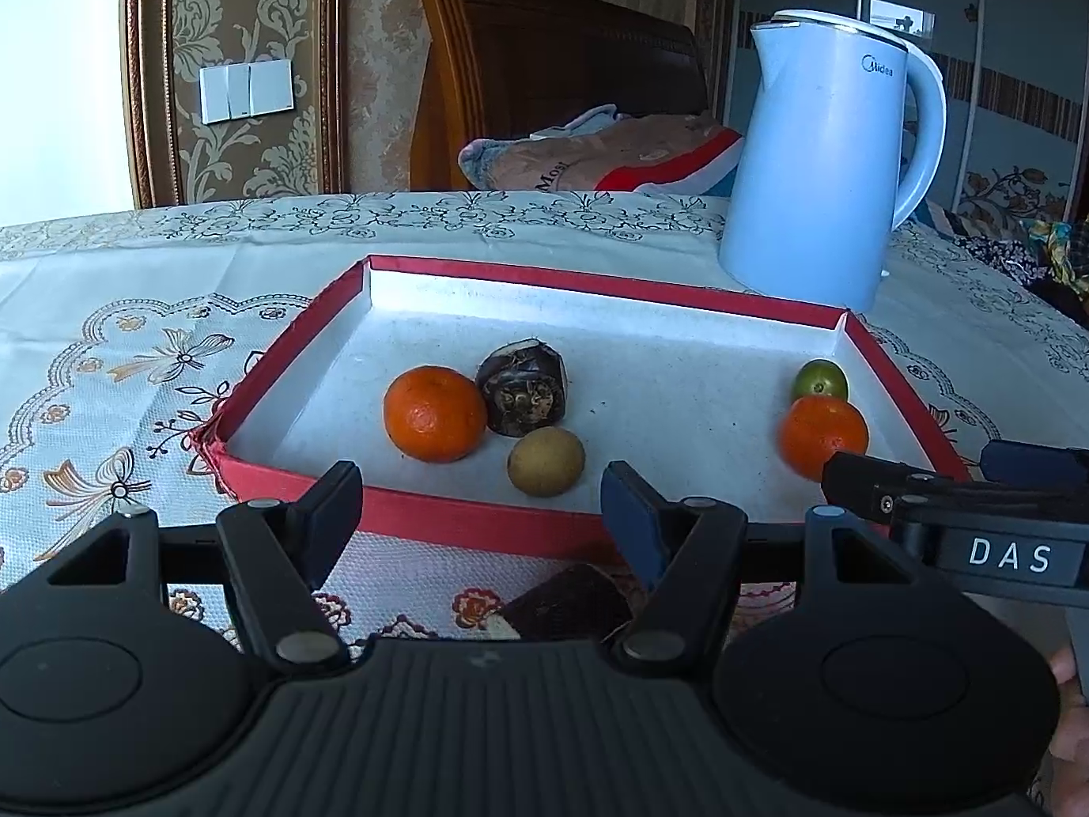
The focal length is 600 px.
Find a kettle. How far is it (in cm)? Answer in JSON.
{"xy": [820, 198], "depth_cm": 39.3}
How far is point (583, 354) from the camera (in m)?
0.34
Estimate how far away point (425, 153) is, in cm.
123.9
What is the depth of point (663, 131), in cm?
158.0
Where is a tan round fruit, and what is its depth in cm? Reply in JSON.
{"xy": [543, 467], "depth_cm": 22.3}
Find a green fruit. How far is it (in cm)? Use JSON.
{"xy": [820, 377], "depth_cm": 26.6}
